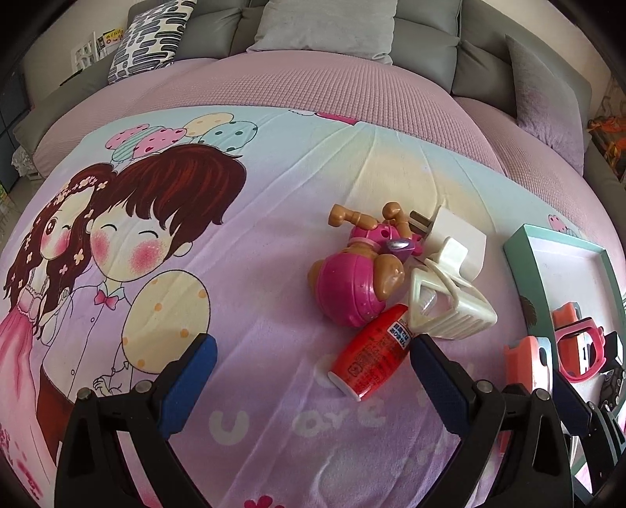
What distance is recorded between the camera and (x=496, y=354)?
118mm

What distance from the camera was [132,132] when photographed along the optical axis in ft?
0.687

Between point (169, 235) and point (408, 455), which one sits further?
point (169, 235)

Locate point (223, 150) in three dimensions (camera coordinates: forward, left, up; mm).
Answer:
(185, 79, 106)

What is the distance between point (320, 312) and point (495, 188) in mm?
243

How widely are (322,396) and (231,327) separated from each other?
0.192ft

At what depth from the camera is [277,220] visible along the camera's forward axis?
0.495 ft

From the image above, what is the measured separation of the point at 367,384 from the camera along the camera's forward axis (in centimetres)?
9.7

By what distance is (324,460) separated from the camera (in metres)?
0.090

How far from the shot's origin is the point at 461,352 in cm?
12.0

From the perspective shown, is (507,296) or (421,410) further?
(507,296)

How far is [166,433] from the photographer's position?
0.054m

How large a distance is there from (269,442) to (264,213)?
13.5 cm

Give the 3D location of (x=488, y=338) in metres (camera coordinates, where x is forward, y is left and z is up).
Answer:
(0.123, -0.118, -0.046)

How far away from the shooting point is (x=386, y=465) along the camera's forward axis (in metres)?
0.089

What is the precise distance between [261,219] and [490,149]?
1.401 ft

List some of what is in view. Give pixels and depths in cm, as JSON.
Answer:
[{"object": "pink dog toy", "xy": [352, 289], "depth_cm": 9.9}, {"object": "white charger", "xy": [457, 238], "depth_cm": 13.1}, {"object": "red tube", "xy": [371, 357], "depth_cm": 10.3}]

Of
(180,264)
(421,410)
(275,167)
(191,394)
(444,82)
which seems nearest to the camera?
(191,394)
